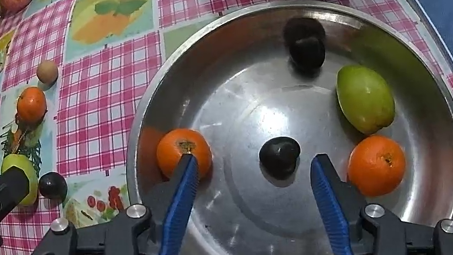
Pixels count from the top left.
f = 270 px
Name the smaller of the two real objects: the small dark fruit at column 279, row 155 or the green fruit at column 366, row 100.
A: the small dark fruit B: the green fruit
A: the small dark fruit
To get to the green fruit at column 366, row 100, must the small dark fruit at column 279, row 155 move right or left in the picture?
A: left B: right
B: right
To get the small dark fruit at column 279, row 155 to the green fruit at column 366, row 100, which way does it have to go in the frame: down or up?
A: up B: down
A: up
